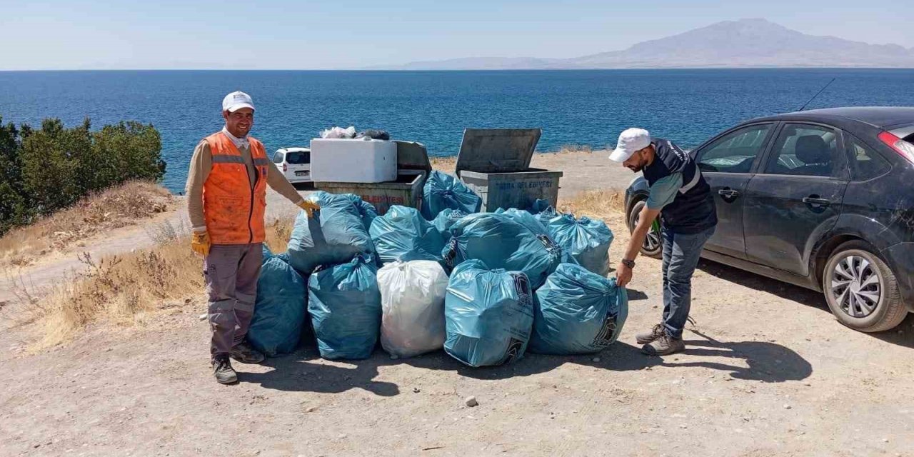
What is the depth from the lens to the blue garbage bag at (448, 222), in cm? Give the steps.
Opposite edges: (467, 213), (444, 239)
Real size across the view ≈ 30.0 cm
Size in the image = sqrt((467 - 444)^2 + (239 - 213)^2) = 35 px
Focal length ≈ 700 px
Distance from the camera = focal length * real size / size in the image = 700 * 30.0 / 35 = 600.0 cm
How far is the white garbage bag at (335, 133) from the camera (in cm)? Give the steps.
Opposite edges: (319, 133), (356, 133)
Real size across the view ≈ 40.4 cm
Size in the image = 356 - 319 = 37 px
Distance from the camera = focal length * real size / size in the image = 700 * 40.4 / 37 = 764.3 cm
